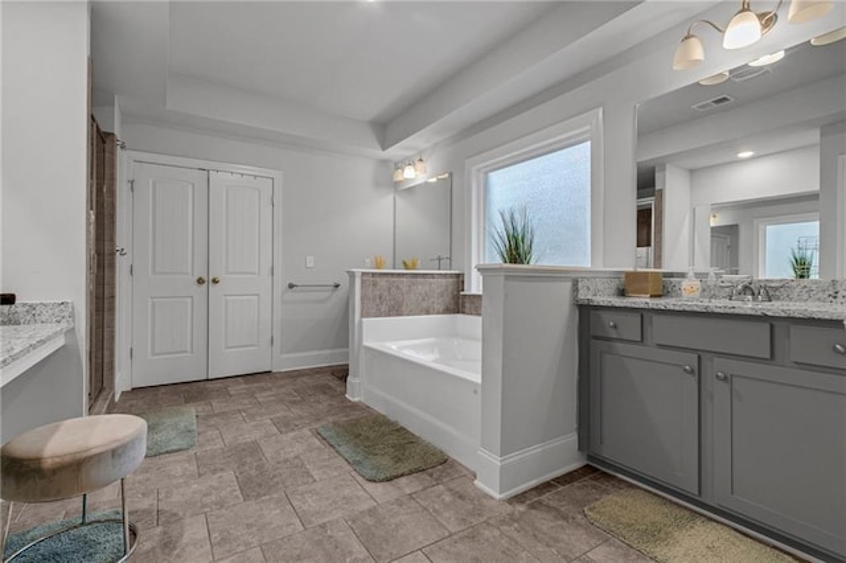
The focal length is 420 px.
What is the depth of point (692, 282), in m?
2.17
